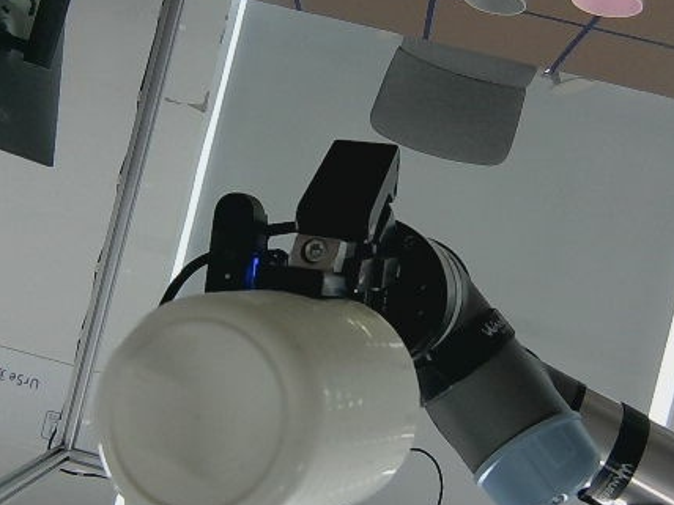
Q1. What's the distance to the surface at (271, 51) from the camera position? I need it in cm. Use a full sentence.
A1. Looking through the camera, the surface at (271, 51) is about 250.1 cm away.

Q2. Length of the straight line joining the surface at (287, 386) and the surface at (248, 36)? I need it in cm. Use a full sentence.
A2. The Euclidean distance from the surface at (287, 386) to the surface at (248, 36) measures 246.6 cm.

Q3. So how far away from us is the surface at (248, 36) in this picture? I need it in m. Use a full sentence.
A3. Measured from the camera, the surface at (248, 36) is 2.507 m away.

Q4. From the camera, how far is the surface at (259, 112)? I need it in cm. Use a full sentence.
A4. From the lens, the surface at (259, 112) is about 250.2 cm away.

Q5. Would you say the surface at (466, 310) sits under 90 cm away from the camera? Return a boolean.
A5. true

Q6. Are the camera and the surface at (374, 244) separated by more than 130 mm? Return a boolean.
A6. true

